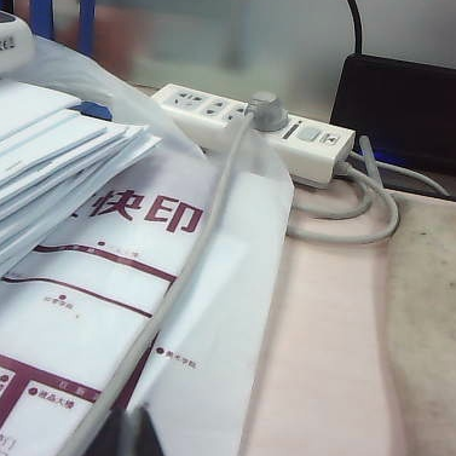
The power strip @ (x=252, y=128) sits 41.7cm from the gripper's fingertips.
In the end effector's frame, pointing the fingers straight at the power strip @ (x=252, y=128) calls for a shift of 6.7cm right and 10.6cm down.
